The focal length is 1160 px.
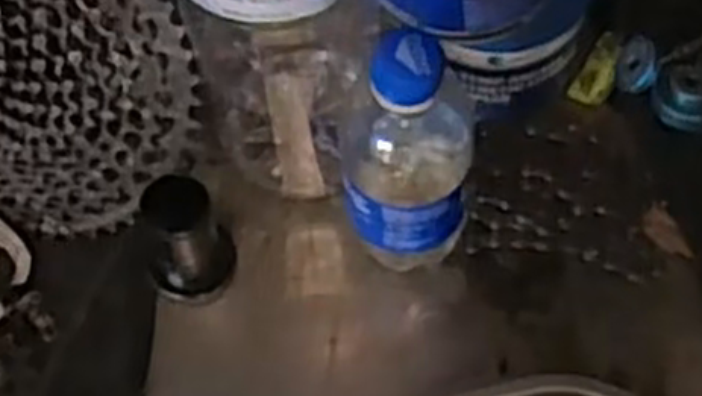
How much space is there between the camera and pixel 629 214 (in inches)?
23.81

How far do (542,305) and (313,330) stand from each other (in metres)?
0.119

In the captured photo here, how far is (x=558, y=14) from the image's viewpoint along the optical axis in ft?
1.909

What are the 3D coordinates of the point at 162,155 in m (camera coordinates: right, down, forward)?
(-0.092, -0.021, 0.580)

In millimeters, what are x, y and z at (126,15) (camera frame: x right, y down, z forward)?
(-102, -84, 537)

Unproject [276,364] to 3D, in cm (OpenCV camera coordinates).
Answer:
(-3.7, 8.4, 59.5)

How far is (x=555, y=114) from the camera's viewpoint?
641 millimetres

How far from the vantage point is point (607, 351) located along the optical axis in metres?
0.584

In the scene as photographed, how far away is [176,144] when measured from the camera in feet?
1.888

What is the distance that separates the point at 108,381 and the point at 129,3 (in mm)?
190

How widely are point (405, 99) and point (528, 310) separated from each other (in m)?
0.171

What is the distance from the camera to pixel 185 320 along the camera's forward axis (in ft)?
1.989

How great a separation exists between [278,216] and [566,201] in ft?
0.510

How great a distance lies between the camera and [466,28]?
1.808ft

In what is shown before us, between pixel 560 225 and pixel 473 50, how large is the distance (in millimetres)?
104

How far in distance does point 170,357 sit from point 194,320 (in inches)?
0.87

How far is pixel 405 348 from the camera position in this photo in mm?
597

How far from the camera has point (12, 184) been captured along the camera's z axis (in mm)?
587
